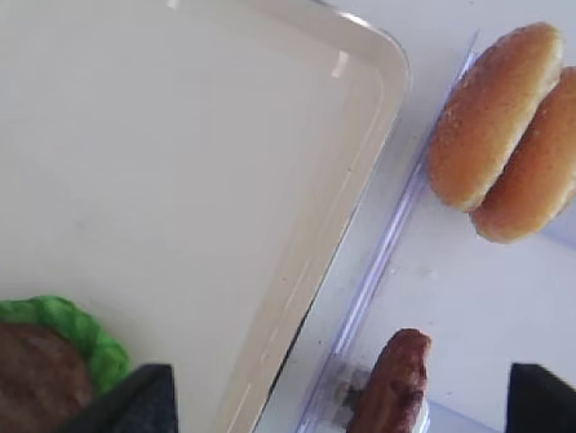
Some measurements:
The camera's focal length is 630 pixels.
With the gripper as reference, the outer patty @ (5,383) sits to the left.
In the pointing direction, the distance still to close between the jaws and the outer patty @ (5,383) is 16.2 centimeters.
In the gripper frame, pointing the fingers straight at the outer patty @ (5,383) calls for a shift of 16.1 centimeters to the left and 9.3 centimeters down.
